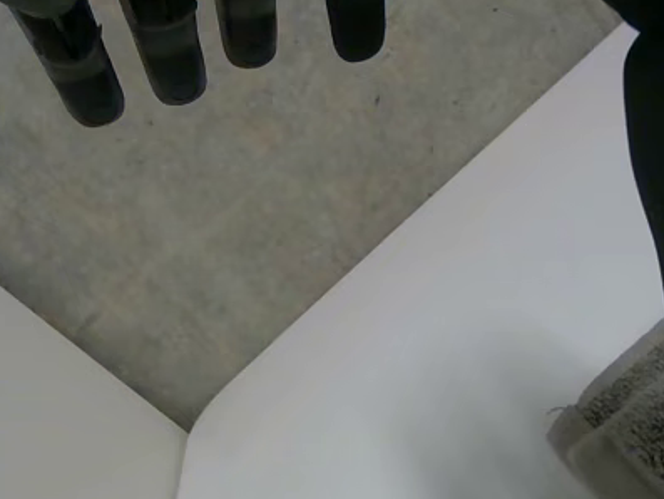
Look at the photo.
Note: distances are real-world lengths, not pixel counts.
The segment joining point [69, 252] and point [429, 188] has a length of 335 millimetres.
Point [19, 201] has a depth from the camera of 598 millimetres.
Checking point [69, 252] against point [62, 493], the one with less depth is point [62, 493].
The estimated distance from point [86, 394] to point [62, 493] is 128 millimetres.
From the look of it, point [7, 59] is 566 millimetres from the camera.
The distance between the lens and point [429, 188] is 627 millimetres.
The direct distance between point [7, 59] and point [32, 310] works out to 219 millimetres.
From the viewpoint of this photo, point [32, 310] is 623 millimetres away.
